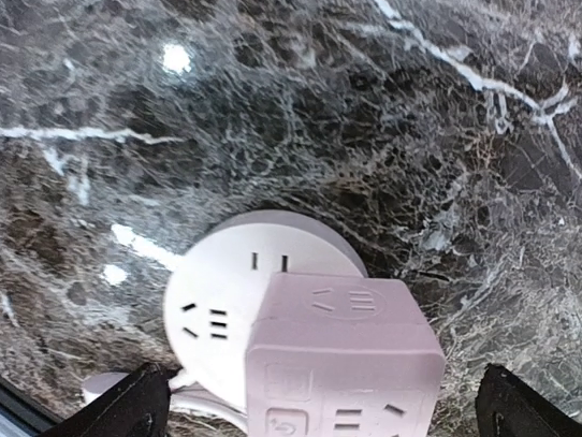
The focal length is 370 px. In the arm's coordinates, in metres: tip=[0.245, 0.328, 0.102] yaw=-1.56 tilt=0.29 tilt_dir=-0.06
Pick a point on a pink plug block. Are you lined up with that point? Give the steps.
Pink plug block: pixel (346, 361)
Spot straight below the gripper: (324, 383)
Gap right in the image ≈ 0.006 m
Gap up in the image ≈ 0.007 m
Image right, in the arm's axes = (cos(yaw), sin(yaw)) = (cos(-1.56), sin(-1.56)) = (0.011, -1.000)
Image up, in the arm's axes = (-sin(yaw), cos(yaw)) = (1.000, 0.011)
Move = gap right × image right + gap up × image up = 0.006 × (0.011, -1.000) + 0.007 × (1.000, 0.011) = (0.007, -0.006) m
Goal = tip + move = (0.245, 0.328) + (0.007, -0.006) = (0.252, 0.322) m
Length of the move = √(0.007² + (-0.006)²) = 0.009 m
Lined up (within 0.02 m)? 0.009 < 0.02, so yes
